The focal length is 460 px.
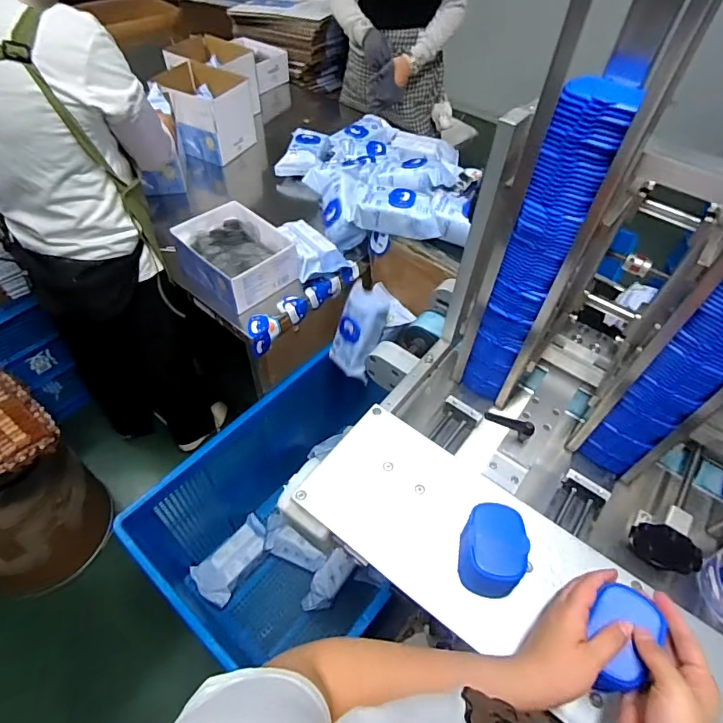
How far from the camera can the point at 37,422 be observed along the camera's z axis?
1042mm

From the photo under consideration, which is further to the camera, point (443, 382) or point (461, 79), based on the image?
point (461, 79)

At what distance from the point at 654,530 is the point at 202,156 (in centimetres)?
155.9

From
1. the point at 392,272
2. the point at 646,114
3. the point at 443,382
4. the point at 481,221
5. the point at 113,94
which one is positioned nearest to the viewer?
the point at 646,114

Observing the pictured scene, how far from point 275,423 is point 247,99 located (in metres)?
1.052

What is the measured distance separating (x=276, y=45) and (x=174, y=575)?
6.673ft

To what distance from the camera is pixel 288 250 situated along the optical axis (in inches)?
43.78

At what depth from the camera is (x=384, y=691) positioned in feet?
1.250

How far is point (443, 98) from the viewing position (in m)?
1.629

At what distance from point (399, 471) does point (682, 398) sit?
33.8 centimetres

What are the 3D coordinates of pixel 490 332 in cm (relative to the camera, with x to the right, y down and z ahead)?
(18.0, -4.1, 64.4)

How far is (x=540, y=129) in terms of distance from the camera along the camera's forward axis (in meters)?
0.442

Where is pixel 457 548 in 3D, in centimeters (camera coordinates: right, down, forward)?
(11.3, 22.1, 54.7)

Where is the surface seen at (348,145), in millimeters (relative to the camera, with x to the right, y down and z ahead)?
(-41, -686, 1465)

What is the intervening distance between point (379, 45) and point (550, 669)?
5.560 ft

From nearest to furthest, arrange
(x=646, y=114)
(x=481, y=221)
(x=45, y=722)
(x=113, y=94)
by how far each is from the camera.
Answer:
(x=646, y=114) → (x=481, y=221) → (x=113, y=94) → (x=45, y=722)

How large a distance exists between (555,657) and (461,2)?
5.724 ft

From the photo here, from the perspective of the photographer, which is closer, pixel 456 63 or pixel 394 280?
pixel 394 280

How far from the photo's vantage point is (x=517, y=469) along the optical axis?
2.022 ft

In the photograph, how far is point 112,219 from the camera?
988 mm

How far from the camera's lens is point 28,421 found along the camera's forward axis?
1039 mm

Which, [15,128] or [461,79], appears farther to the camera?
[461,79]

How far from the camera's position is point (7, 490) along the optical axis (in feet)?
3.253
